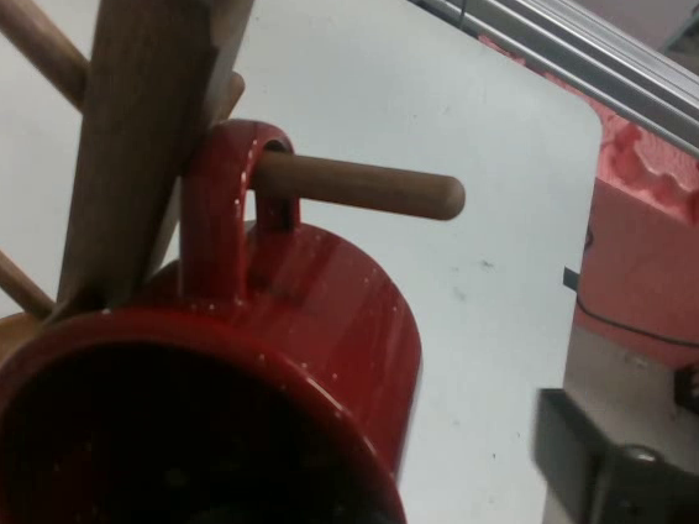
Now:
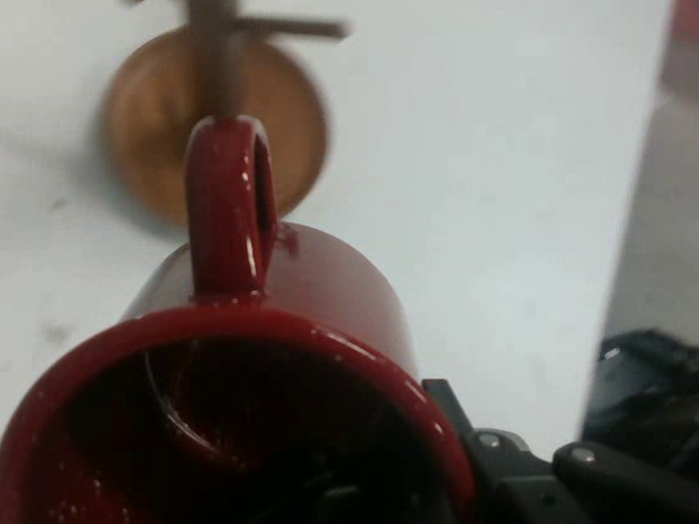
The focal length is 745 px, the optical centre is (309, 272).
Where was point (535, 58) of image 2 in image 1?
[434, 378]
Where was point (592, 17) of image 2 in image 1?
[489, 338]
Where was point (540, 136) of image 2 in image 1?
[440, 472]
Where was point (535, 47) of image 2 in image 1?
[434, 365]
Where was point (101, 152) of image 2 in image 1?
out of view
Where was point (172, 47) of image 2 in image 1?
[14, 337]
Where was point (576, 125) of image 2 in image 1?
[477, 461]
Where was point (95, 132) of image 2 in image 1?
out of view
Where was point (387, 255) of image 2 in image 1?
out of view
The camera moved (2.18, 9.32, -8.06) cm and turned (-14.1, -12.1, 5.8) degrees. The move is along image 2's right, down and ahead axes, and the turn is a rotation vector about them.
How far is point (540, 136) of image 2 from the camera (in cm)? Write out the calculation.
Match in image 1: (440, 472)
Lens distortion: small
Without the rotation = (440, 472) rotated by (14.1, 12.1, -5.8) degrees = (615, 268)
Shift in y = 268 - 136 = 132 px
Pixels from centre = 268 - 272 = -4 px
Depth = (focal length × move down - pixels from centre × move ahead) / shift = (745 × 9.32 - (-4) × (-8.06)) / 132 = (6943.4 - 32.24) / 132 = 6911.16 / 132 = 52.4 cm
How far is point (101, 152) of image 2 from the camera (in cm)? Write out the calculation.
Match in image 1: out of view, so can't triangulate
Depth ≈ 49.0 cm
